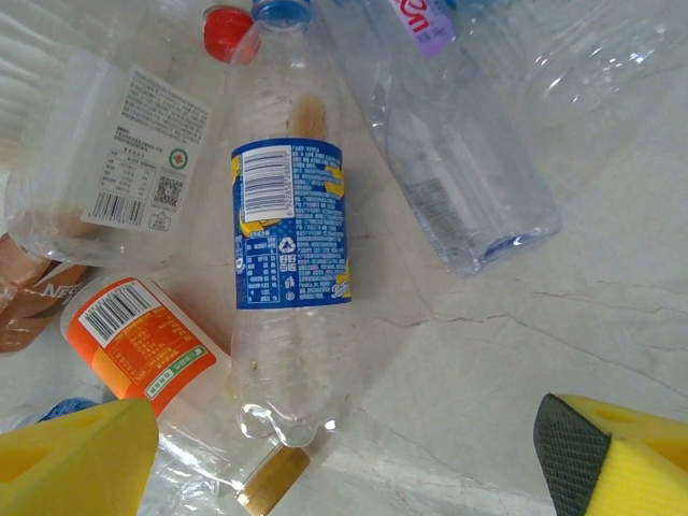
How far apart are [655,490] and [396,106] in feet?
0.524

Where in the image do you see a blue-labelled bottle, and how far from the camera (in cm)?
(290, 226), 18.8 cm

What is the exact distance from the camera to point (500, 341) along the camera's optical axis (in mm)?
205

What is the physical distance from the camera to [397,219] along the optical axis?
0.746ft

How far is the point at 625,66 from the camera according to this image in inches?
7.44

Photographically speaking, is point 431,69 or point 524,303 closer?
point 431,69

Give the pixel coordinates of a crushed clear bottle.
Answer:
[452,161]

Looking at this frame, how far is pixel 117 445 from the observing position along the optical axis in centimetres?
7.8

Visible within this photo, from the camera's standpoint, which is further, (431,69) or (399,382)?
(399,382)

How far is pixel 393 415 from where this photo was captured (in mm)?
224

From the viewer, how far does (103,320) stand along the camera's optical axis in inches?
8.94

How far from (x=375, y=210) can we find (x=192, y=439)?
0.157 metres

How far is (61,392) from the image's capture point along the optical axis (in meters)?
0.327

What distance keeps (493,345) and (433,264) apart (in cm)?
4.9

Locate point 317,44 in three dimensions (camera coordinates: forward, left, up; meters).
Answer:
(0.221, 0.011, 0.113)

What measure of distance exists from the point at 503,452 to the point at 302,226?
145 millimetres

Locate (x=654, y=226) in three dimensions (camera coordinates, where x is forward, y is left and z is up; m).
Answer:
(0.182, -0.137, 0.014)

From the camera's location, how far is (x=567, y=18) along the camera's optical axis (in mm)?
199

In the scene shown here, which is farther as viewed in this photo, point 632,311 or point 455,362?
point 455,362
